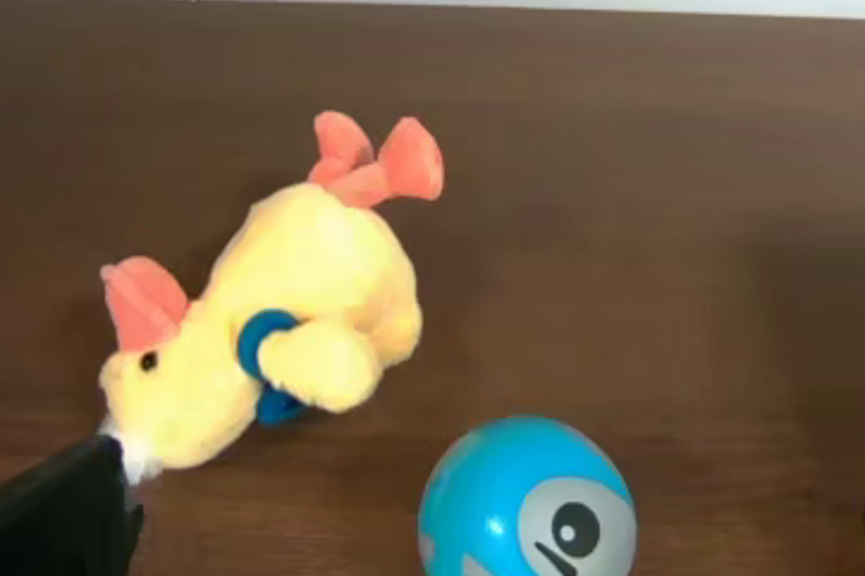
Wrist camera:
How deep is the yellow plush duck seen at [292, 333] relative to the fingertips, in the gripper's pointing direction?
approx. 0.129 m
How far apart are the fingertips and the blue ball seen at [524, 529]?
approx. 0.102 m
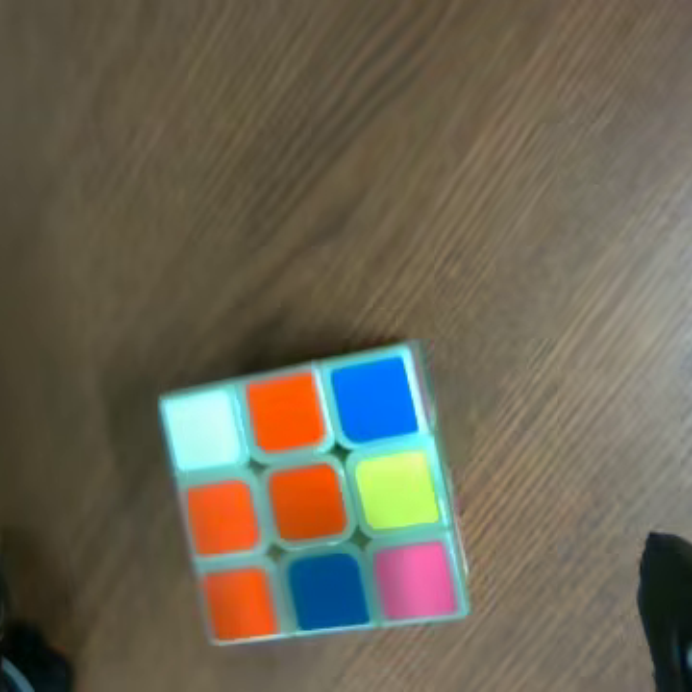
How deep is the colour cube seen at [314, 487] relative to the fingertips, in the gripper's pointing direction?
approx. 0.032 m
